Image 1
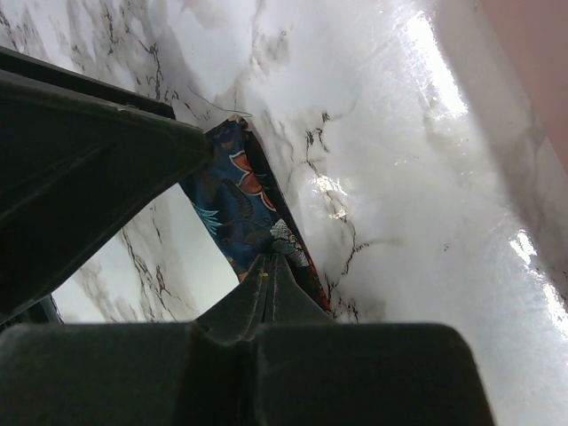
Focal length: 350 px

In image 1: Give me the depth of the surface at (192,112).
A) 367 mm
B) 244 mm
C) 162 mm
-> C)
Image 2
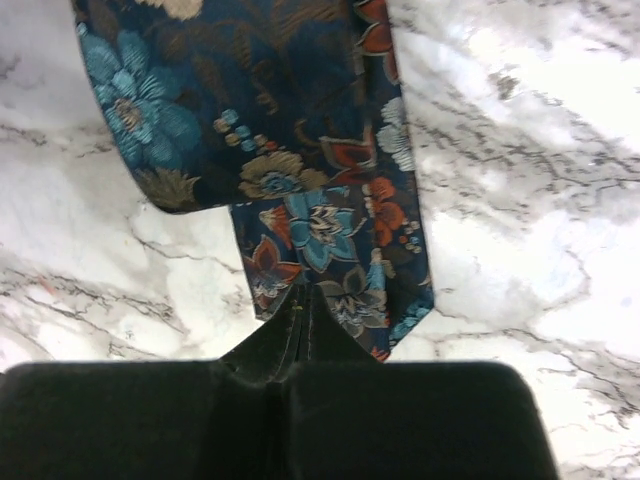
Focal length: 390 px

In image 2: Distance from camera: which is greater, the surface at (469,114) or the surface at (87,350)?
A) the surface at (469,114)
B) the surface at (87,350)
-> B)
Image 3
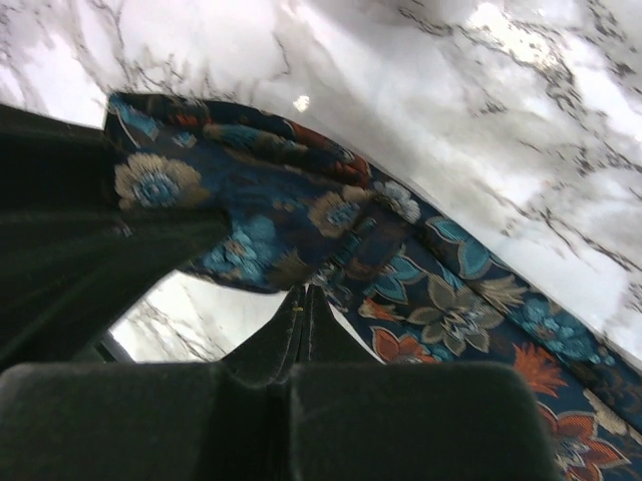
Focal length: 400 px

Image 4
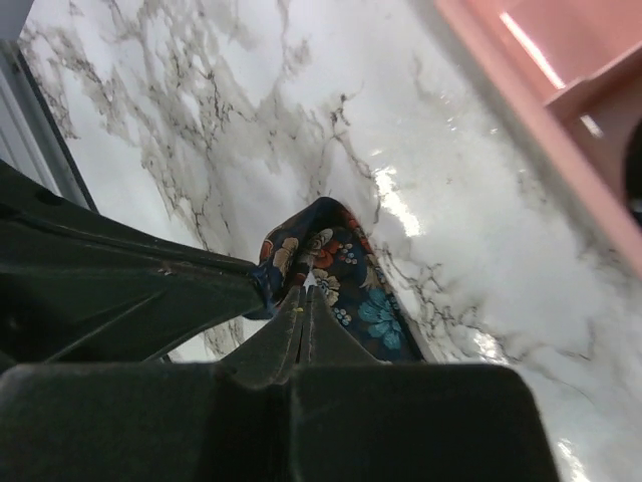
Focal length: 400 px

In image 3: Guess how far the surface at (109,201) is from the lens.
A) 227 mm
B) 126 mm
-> B)
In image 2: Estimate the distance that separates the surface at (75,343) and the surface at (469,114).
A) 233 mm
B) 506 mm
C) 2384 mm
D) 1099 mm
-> A)
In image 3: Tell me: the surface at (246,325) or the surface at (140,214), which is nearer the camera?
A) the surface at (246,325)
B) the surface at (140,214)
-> B)
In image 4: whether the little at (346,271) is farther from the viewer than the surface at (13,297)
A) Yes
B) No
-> A)
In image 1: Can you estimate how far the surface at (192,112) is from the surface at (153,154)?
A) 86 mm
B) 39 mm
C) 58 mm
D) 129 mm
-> C)
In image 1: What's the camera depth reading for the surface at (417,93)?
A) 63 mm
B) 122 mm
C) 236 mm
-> B)
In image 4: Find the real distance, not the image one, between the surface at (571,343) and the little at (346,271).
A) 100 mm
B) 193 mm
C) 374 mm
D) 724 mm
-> A)
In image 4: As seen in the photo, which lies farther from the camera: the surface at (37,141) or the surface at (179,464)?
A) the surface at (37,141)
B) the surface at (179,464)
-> A)
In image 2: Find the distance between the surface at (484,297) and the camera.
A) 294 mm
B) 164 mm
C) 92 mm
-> B)
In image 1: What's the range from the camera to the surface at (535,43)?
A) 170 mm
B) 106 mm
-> B)
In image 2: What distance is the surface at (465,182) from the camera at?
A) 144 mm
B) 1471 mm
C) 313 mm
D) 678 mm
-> A)
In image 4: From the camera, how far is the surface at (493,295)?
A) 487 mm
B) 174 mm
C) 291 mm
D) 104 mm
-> B)
